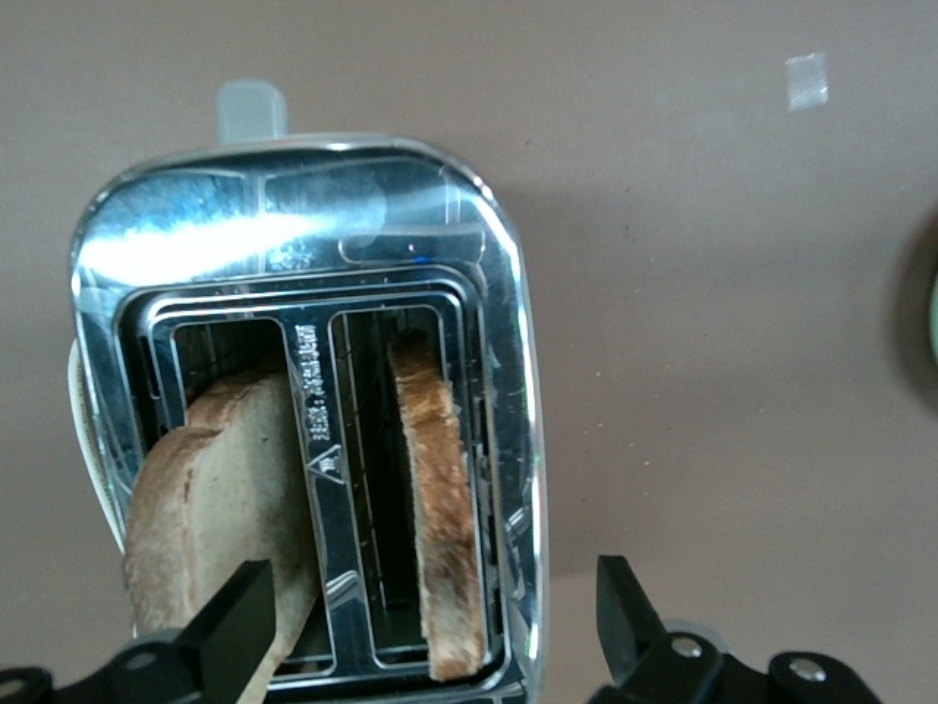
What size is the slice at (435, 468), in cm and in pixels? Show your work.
Real span ≈ 11.3 cm
Opposite edges: (419, 333), (460, 677)
Span in pixels = √((460 - 419)² + (677 - 333)²) = 346 px
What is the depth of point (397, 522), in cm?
23.5
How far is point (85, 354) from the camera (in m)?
0.18
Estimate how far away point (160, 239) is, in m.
0.18
